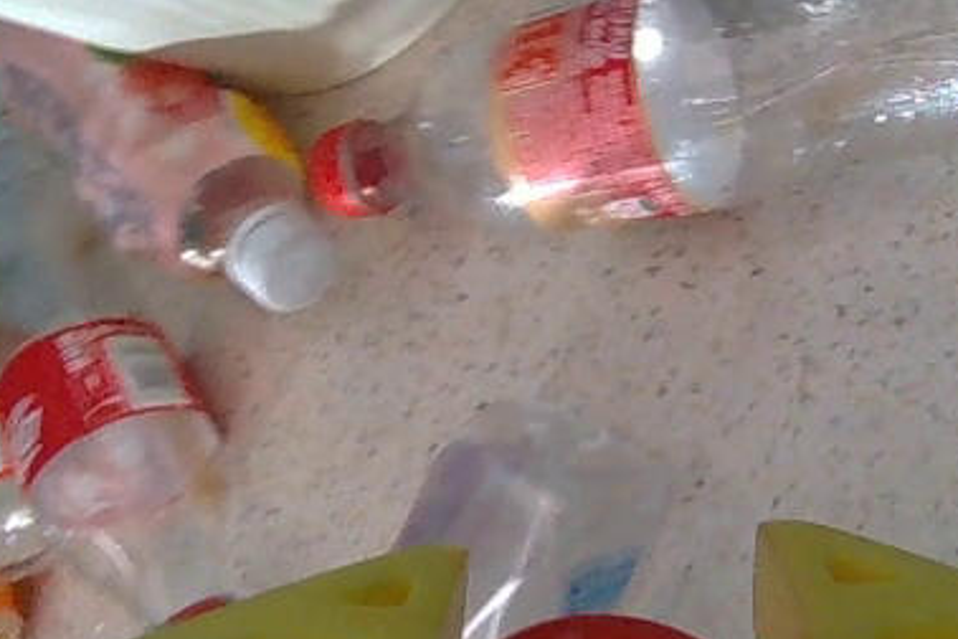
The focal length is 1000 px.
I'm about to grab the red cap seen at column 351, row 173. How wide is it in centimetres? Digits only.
2.6
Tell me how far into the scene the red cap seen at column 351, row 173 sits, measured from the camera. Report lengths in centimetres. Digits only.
30.3
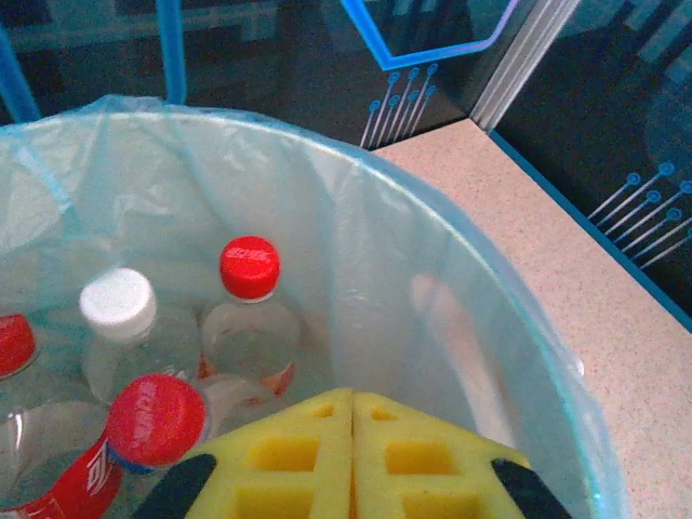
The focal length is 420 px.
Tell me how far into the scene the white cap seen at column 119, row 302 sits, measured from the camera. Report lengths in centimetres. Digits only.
19.9
